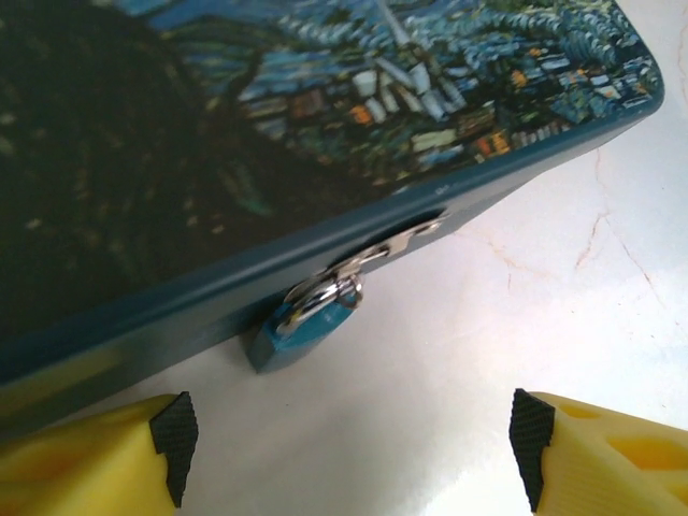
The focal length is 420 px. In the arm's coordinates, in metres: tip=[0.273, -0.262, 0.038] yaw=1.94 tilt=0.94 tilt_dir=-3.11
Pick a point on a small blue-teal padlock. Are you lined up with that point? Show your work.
Small blue-teal padlock: pixel (281, 346)
Spot straight below the gripper: (315, 419)
Gap right in the image ≈ -0.017 m
Gap up in the image ≈ 0.013 m
Image right, in the arm's axes = (cos(yaw), sin(yaw)) = (cos(1.94), sin(1.94)) = (-0.361, 0.933)
Image up, in the arm's axes = (-sin(yaw), cos(yaw)) = (-0.933, -0.361)
Move = gap right × image right + gap up × image up = -0.017 × (-0.361, 0.933) + 0.013 × (-0.933, -0.361) = (-0.006, -0.021) m
Target = tip + move = (0.273, -0.262) + (-0.006, -0.021) = (0.267, -0.283) m
Length of the move = √((-0.006)² + (-0.021)²) = 0.022 m
Lined up (within 0.02 m)? 0.022 ≥ 0.02, so no
